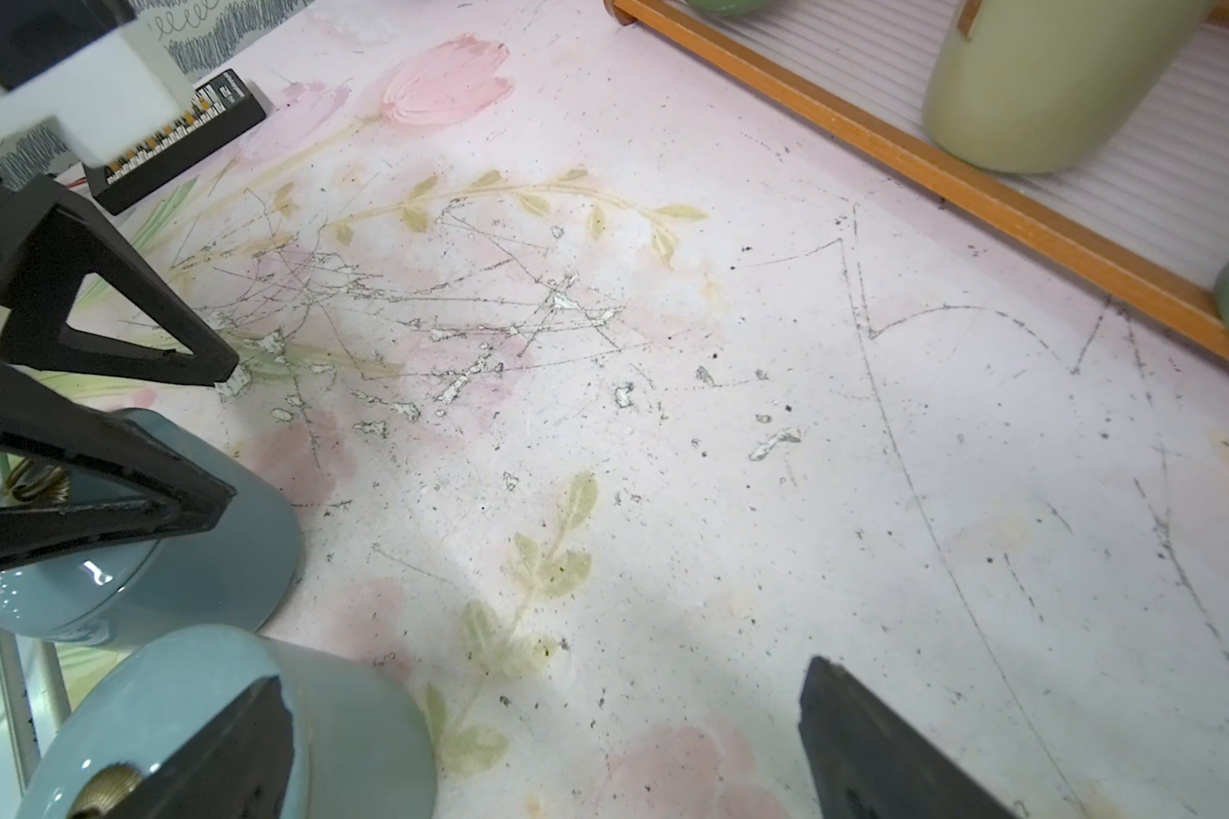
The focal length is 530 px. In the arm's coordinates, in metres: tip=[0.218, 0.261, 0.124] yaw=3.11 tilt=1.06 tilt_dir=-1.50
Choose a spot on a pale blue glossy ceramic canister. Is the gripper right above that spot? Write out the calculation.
Pale blue glossy ceramic canister: at (356, 813)
Going straight down, the gripper lands at: (602, 738)
Gap right in the picture ≈ -0.062 m
Gap up in the picture ≈ -0.018 m
Picture right, in the arm's axes = (cos(yaw), sin(yaw)) = (cos(3.11), sin(3.11)) = (-1.000, 0.032)
Picture up, in the arm's axes = (-sin(yaw), cos(yaw)) = (-0.032, -1.000)
Move = gap right * picture right + gap up * picture up = -0.062 * (-1.000, 0.032) + (-0.018) * (-0.032, -1.000) = (0.063, 0.016) m
Goal = tip + move = (0.218, 0.261) + (0.063, 0.016) = (0.281, 0.277) m
Length of the move = sqrt(0.063^2 + 0.016^2) = 0.065 m
Lined up (within 0.02 m)? 0.065 >= 0.02, so no
